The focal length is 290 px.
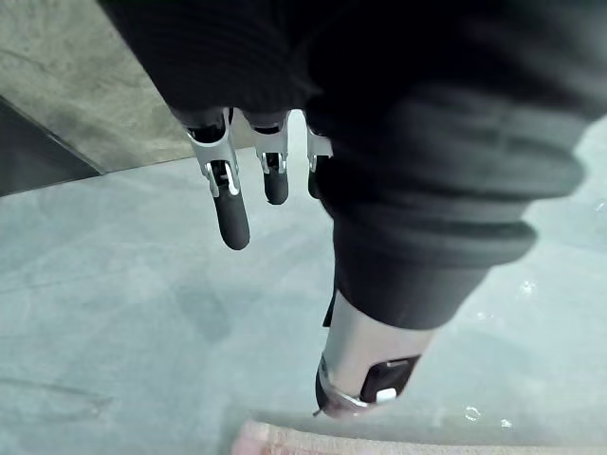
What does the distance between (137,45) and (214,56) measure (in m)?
0.02

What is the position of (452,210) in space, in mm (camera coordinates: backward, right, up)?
(-53, 27, 5)

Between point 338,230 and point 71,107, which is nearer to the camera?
point 338,230

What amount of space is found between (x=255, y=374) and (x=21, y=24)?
19.6cm

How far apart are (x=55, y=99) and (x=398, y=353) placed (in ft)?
0.73

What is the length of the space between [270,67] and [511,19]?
4.6 centimetres

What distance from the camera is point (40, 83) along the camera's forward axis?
15.5cm

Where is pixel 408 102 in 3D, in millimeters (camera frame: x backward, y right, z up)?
(-46, 16, 22)

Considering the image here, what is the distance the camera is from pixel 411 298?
0.06 metres

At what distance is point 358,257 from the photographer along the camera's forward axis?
64 mm

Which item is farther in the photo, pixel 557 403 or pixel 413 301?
pixel 557 403

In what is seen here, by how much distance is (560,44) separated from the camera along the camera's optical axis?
0.127ft

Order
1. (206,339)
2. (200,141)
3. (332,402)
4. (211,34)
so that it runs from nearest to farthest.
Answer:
(211,34)
(332,402)
(200,141)
(206,339)

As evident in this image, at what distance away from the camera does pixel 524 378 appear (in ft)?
0.46

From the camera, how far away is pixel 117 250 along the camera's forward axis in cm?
18.8

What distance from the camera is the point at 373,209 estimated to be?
5.7 centimetres

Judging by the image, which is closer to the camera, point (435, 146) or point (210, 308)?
point (435, 146)

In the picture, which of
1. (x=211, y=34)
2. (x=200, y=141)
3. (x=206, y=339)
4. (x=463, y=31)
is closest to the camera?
(x=463, y=31)

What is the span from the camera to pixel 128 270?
17.9 centimetres

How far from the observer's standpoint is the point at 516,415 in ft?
0.44

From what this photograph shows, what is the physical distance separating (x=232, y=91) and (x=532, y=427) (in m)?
0.19

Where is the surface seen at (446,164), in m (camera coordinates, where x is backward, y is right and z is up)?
(-0.049, 0.024, 0.013)
